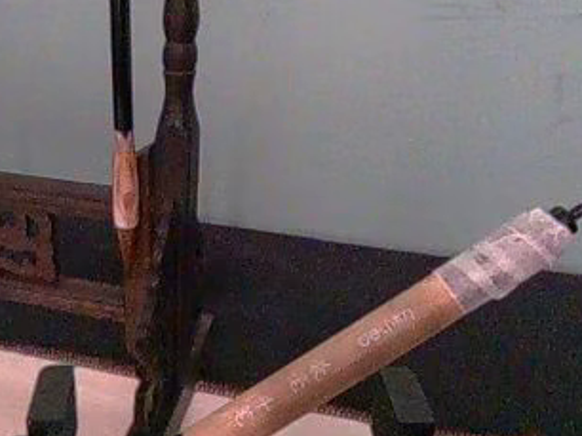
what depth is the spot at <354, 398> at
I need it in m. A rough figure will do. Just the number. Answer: 0.35
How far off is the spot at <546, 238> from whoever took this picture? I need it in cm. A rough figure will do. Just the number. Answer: 20
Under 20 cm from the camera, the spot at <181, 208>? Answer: Nope
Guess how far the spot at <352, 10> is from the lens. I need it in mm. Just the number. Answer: 416
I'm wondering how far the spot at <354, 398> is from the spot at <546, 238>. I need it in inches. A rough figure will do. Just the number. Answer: 7
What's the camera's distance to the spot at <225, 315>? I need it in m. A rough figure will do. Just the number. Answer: 0.40
